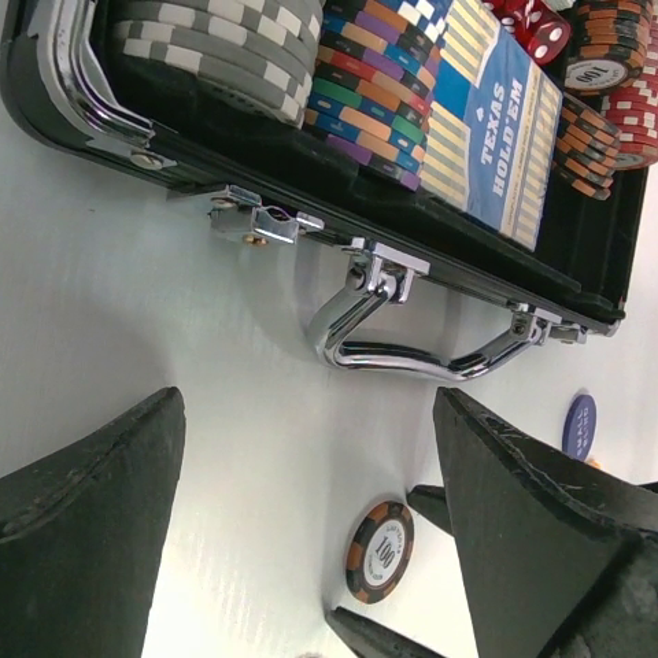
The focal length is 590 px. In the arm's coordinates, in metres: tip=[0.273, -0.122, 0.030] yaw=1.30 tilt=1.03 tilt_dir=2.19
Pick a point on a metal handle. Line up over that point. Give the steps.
Metal handle: at (384, 270)
Where the gripper would land: (236, 383)
Offset right in the picture ≈ 0.029 m
Offset up in the picture ≈ 0.032 m
Picture right, in the arm's axes = (cos(yaw), sin(yaw)) = (cos(1.30), sin(1.30)) = (0.267, 0.964)
Picture up, in the arm's axes = (-sin(yaw), cos(yaw)) = (-0.964, 0.267)
Move = offset right × picture right + offset up × picture up = 0.029 × (0.267, 0.964) + 0.032 × (-0.964, 0.267) = (-0.023, 0.037) m
New position = tip + move = (0.273, -0.122) + (-0.023, 0.037) = (0.250, -0.085) m
Length of the move = √((-0.023)² + 0.037²) = 0.044 m
Lined up before moving (within 0.02 m)? 0.044 ≥ 0.02, so no
